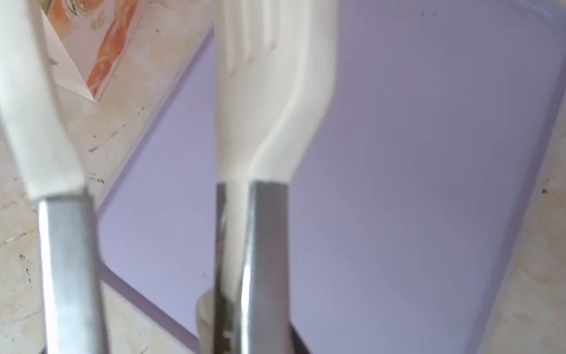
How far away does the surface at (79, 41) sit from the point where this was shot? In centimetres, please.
28.4 cm.
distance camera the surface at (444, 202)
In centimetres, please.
39.1 cm.
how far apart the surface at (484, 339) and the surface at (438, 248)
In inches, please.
2.2 in.
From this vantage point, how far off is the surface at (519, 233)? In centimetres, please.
38.6 cm.
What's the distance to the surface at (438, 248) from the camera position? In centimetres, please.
38.4 cm.
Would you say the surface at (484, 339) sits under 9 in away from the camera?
No.
